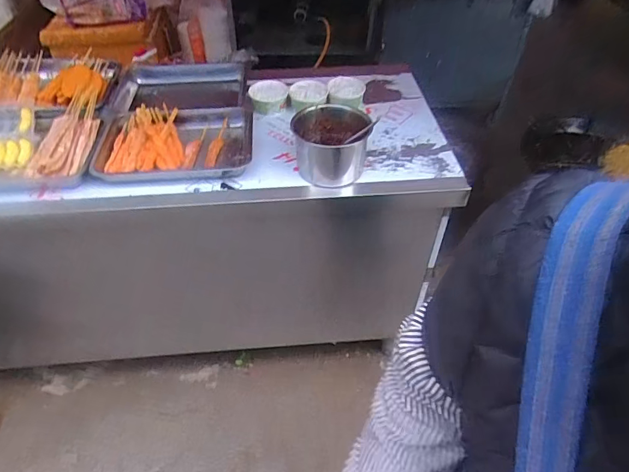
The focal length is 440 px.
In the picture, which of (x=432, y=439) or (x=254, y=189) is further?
(x=254, y=189)

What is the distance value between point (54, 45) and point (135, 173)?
68.31 inches

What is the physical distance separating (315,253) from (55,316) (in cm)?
75.4

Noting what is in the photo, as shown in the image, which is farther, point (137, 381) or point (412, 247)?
point (137, 381)

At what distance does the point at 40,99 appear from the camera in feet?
4.10

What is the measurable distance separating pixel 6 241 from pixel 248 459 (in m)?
0.89

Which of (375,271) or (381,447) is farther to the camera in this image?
(375,271)

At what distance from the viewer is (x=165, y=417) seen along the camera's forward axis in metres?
1.43

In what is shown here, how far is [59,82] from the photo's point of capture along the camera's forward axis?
3.919 ft

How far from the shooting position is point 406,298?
4.475ft

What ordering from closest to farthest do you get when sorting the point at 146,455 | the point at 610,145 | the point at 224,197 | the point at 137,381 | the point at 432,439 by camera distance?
the point at 432,439, the point at 224,197, the point at 146,455, the point at 137,381, the point at 610,145

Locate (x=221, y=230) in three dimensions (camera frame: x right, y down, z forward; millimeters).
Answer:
(-223, -12, 1045)

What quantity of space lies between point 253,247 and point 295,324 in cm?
39.8

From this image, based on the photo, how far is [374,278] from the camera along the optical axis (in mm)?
1277

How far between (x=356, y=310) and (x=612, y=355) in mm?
1210

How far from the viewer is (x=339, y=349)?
5.312 feet

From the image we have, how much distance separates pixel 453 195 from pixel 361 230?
9.32 inches

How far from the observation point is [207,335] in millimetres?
1389

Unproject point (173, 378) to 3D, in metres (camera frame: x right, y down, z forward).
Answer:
(-0.498, 0.501, 1.537)

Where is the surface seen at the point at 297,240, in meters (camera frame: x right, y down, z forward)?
(-0.042, 0.010, 1.107)

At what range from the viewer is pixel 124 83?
4.468ft

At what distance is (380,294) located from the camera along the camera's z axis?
1335 millimetres

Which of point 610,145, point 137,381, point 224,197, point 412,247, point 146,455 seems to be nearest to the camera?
point 224,197
